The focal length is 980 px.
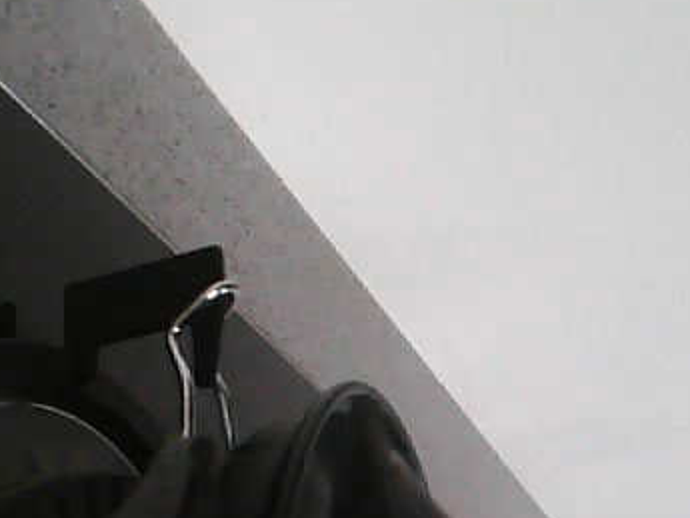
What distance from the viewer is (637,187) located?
1.616 feet

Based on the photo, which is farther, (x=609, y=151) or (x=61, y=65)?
(x=609, y=151)

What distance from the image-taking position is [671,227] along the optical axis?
0.520 meters

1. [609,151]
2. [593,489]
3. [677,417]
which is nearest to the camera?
[609,151]

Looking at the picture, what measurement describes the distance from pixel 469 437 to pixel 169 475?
0.629 metres

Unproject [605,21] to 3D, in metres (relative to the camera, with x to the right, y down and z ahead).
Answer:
(0.103, -0.095, 0.403)

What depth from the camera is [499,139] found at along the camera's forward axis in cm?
46.1

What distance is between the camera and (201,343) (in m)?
0.251

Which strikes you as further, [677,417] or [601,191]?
[677,417]

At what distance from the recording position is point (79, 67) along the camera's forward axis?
347 mm

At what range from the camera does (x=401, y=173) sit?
483mm

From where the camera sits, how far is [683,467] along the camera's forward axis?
79.1 cm

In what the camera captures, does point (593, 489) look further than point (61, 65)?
Yes

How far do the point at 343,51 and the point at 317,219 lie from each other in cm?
12.2

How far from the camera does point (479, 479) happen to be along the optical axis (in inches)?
28.26

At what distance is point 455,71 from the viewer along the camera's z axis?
426mm

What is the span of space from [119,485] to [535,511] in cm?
66.9

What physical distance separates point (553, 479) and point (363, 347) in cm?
33.6

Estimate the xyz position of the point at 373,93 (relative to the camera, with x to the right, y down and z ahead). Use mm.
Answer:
(12, -73, 436)

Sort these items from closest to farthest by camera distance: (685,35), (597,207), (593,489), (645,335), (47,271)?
(47,271) < (685,35) < (597,207) < (645,335) < (593,489)

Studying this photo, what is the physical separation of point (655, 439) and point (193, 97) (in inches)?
19.12

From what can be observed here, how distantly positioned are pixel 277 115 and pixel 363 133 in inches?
1.62

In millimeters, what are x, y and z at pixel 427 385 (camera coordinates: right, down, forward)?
(54, 83, 647)
